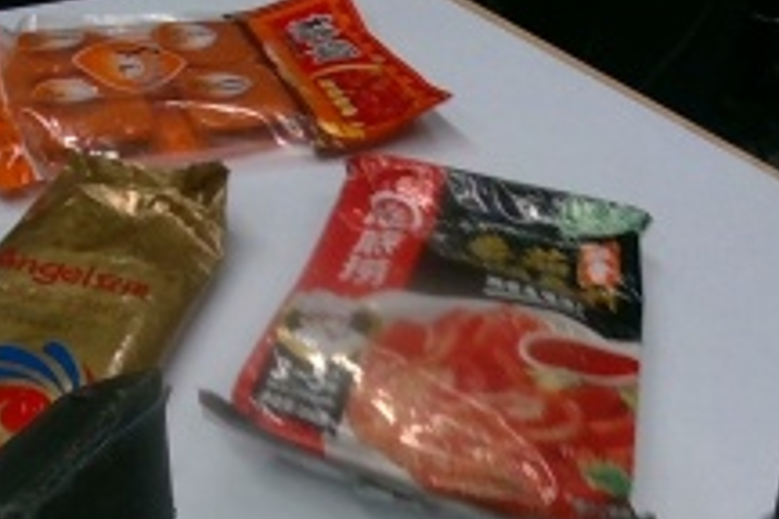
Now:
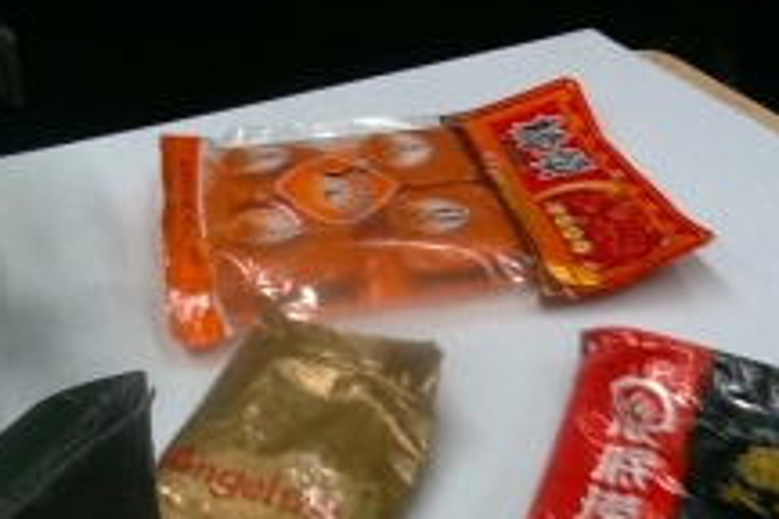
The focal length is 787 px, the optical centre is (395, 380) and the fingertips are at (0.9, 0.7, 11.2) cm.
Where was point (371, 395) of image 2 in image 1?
[172, 212]
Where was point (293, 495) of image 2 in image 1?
[108, 277]
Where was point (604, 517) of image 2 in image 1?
[361, 273]
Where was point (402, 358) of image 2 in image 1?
[195, 181]
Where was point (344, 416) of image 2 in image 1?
[148, 226]
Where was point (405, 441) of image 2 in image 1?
[203, 244]
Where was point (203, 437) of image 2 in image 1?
[23, 242]
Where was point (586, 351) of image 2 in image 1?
[349, 172]
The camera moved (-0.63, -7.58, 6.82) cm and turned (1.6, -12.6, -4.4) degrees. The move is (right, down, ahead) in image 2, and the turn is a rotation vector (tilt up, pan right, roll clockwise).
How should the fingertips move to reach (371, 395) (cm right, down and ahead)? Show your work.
Same point in image 1: (172, 212)
Lens distortion: small
Corrected for the turn = (172, 212) rotated by (-1.6, 12.6, 4.4) degrees = (363, 231)
Shift in y = 231 − 395 = -164 px
Pixels from centre = 231 − 380 = -149 px
Depth = (focal length × move down − pixels from centre × move ahead) ÷ shift = (787 × (-7.58) − (-149) × 6.82) ÷ (-164) = (-5965.46 − (-1016.18)) ÷ (-164) = -4949.28 ÷ (-164) = 30.2 cm
Right of the camera = (x − centre x) × depth ÷ focal length = (371 − 395) × 30.2 ÷ 787 = -0.9 cm
Down from the camera = (y − centre y) × depth ÷ focal length = (395 − 380) × 30.2 ÷ 787 = 0.6 cm
Offset = (right, down, depth) − fingertips = (-0.9, 0.6, 30.2) − (0.9, 0.7, 11.2) = (-1.8, -0.1, 19.0) cm
Between the fingers? no
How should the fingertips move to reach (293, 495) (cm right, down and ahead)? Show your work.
Same point in image 1: (108, 277)
Lens distortion: small
Corrected for the turn = (108, 277) rotated by (-1.6, 12.6, 4.4) degrees = (300, 290)
Shift in y = 290 − 495 = -205 px
Pixels from centre = 290 − 380 = -90 px
Depth = (focal length × move down − pixels from centre × move ahead) ÷ shift = (787 × (-7.58) − (-90) × 6.82) ÷ (-205) = (-5965.46 − (-613.8)) ÷ (-205) = -5351.66 ÷ (-205) = 26.1 cm
Right of the camera = (x − centre x) × depth ÷ focal length = (293 − 395) × 26.1 ÷ 787 = -3.4 cm
Down from the camera = (y − centre y) × depth ÷ focal length = (495 − 380) × 26.1 ÷ 787 = 3.8 cm
Offset = (right, down, depth) − fingertips = (-3.4, 3.8, 26.1) − (0.9, 0.7, 11.2) = (-4.3, 3.1, 14.9) cm
Between the fingers? no
